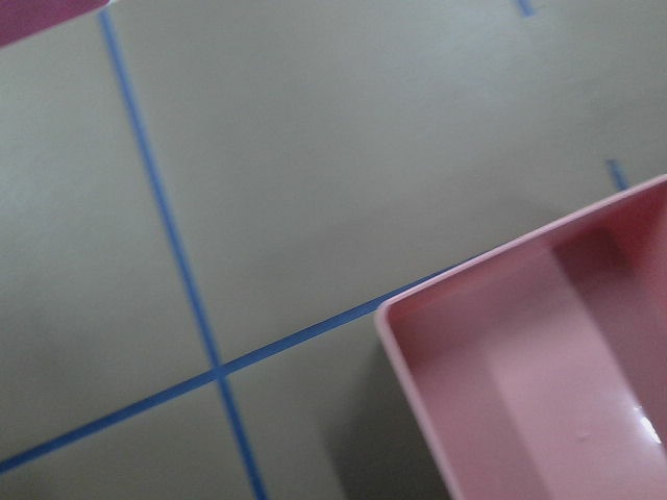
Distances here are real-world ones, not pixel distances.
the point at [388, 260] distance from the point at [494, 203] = 11.3cm
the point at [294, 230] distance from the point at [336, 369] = 13.3cm
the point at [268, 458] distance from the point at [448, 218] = 26.7cm
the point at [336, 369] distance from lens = 42.9cm
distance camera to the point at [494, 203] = 45.1cm
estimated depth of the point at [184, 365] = 43.7cm
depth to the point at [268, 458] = 41.6cm
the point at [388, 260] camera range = 44.7cm
